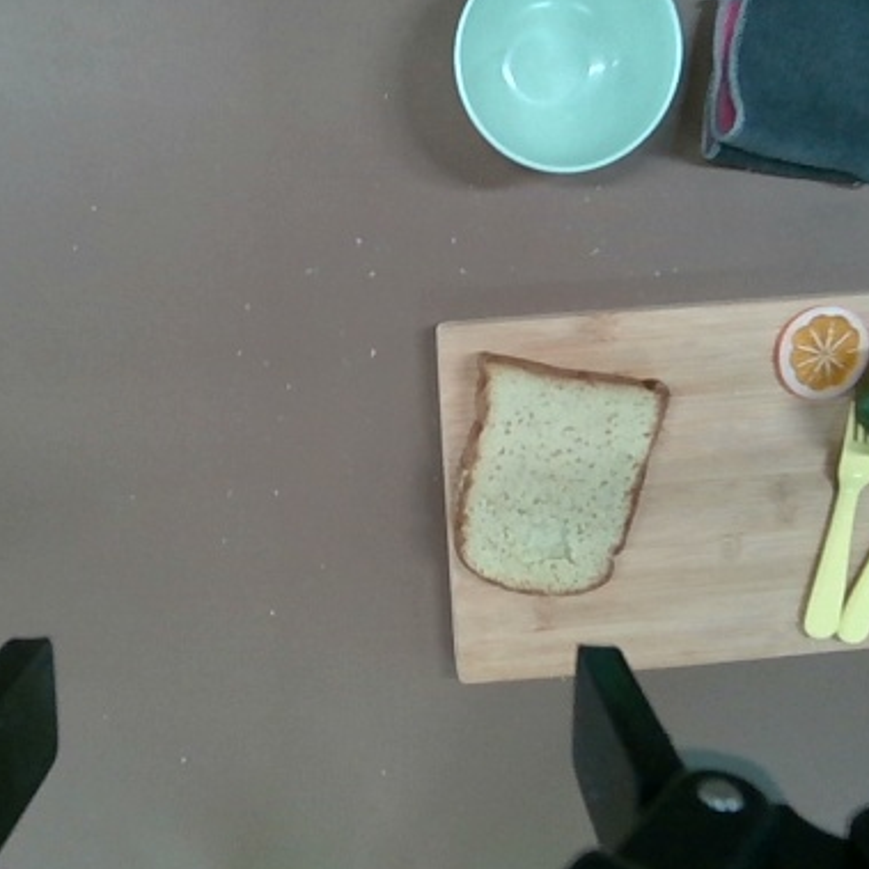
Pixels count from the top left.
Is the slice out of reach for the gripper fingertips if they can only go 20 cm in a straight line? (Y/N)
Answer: Y
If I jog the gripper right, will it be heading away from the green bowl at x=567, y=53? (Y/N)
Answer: N
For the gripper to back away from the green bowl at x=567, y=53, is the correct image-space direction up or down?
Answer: Down
